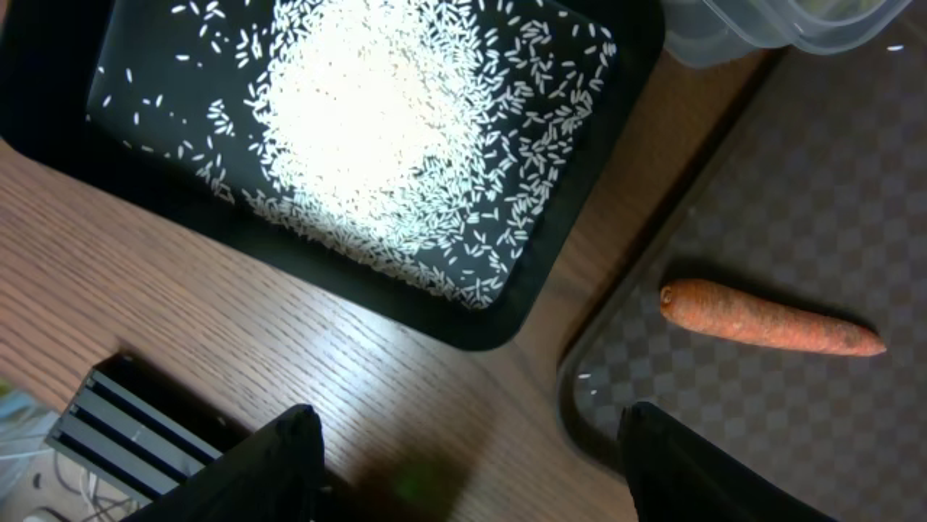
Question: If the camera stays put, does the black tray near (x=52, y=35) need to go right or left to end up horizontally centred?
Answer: Right

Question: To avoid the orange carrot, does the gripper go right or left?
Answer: Left

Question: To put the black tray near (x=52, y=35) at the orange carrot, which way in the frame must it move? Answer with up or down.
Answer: Down

